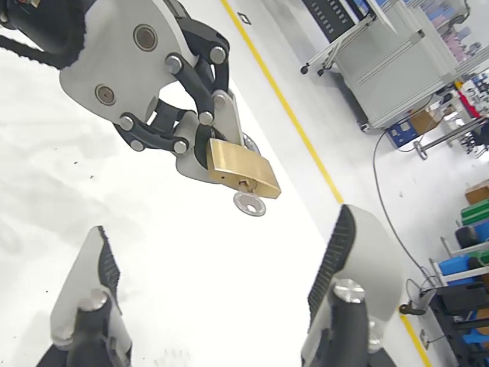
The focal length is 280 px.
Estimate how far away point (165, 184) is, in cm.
37.5
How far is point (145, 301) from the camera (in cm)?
30.4
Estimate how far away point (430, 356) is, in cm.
206.5
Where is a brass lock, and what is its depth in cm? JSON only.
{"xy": [238, 168], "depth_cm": 16.3}
